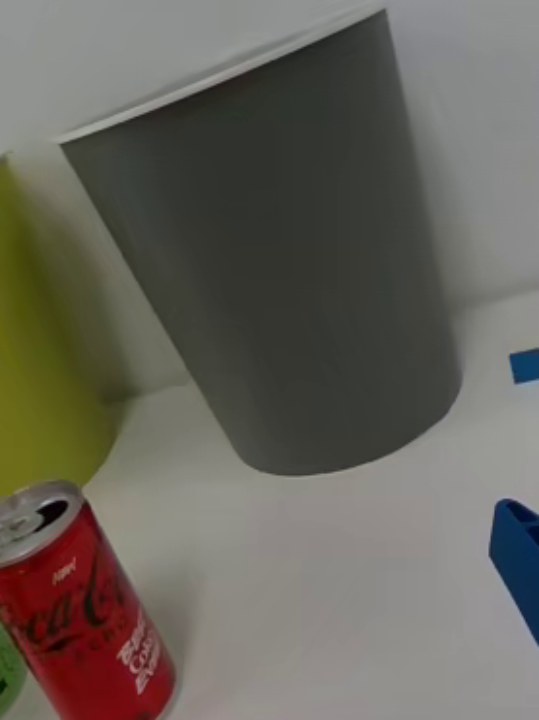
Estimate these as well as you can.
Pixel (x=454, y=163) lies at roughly 538 mm from the camera.
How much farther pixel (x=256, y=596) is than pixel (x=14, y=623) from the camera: 93 mm.
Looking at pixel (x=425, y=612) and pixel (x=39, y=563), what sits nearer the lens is pixel (x=39, y=563).
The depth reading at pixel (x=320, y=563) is 382 mm.
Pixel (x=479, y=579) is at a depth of 340 mm.
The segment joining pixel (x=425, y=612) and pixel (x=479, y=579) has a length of 28 mm.
